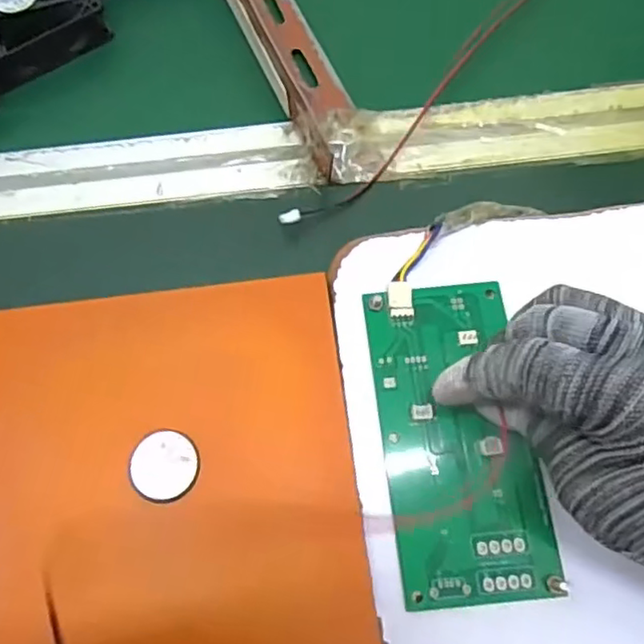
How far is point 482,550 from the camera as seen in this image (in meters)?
0.27

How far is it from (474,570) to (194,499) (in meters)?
0.12

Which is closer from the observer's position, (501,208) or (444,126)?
(501,208)

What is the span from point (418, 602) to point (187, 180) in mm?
233

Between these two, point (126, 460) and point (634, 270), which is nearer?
point (126, 460)

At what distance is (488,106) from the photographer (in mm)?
353

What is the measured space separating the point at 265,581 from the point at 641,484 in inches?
5.61

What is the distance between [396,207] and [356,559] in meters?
0.18

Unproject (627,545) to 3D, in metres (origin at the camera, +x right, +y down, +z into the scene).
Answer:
(0.105, 0.076, 0.225)

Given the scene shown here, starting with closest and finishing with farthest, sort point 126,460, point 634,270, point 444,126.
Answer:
point 126,460, point 634,270, point 444,126

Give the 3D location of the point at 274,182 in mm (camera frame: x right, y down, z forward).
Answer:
(-27, -77, 336)

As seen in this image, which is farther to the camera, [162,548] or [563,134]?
[563,134]

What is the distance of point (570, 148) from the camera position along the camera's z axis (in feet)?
1.14

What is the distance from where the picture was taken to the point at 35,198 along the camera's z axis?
32.7 centimetres

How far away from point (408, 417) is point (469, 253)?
3.38 inches

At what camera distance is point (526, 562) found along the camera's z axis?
265 millimetres

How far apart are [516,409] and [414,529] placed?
0.215 ft

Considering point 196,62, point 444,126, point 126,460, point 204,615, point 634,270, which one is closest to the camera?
point 204,615

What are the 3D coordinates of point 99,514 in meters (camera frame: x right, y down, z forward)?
(-0.093, 0.079, 0.259)

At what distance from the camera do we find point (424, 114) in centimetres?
34.3

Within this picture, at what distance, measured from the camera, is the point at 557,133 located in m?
0.35

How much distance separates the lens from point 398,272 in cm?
29.8

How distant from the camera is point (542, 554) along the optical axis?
26.6 centimetres
